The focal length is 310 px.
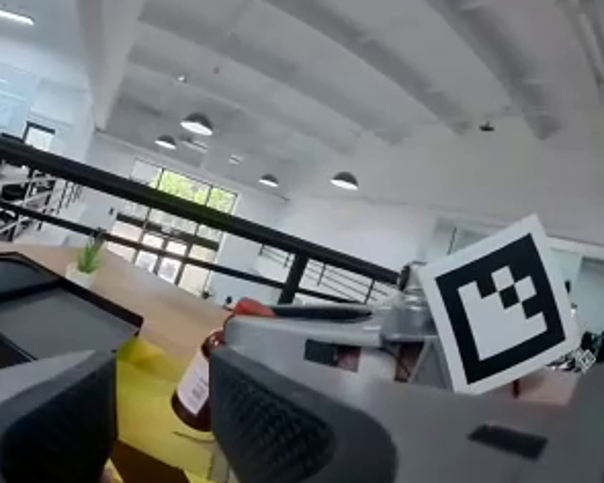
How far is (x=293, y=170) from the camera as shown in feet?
20.647

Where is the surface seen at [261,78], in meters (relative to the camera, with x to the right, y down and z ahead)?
(-0.506, -2.616, 4.677)

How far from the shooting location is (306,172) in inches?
249.06

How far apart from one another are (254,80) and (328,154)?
85.76 inches

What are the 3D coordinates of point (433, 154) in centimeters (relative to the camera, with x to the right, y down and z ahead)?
(251.3, -153.4, 602.3)

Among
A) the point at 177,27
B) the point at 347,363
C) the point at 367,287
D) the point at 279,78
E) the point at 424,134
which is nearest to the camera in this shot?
the point at 347,363

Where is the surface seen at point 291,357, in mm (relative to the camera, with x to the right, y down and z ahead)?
(-3, 63, 173)

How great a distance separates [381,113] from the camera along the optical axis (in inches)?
211.74

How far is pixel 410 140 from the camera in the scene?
6.055 m

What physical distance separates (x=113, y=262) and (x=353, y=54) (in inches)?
155.81

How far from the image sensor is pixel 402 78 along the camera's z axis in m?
4.199

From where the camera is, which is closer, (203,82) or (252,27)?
(252,27)

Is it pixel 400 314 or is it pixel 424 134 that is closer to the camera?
pixel 400 314

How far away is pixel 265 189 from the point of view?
6299mm

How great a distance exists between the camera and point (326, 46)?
12.358 feet

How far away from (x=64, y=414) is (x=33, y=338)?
279 mm

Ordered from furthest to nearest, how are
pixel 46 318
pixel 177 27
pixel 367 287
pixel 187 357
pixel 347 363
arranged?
1. pixel 367 287
2. pixel 177 27
3. pixel 187 357
4. pixel 46 318
5. pixel 347 363

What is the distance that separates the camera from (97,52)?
207.2 cm

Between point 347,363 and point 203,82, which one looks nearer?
point 347,363

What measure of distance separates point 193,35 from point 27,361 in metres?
4.767

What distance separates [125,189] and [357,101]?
4.966 m

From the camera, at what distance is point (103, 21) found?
1645 mm

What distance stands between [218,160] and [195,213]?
501.8 centimetres
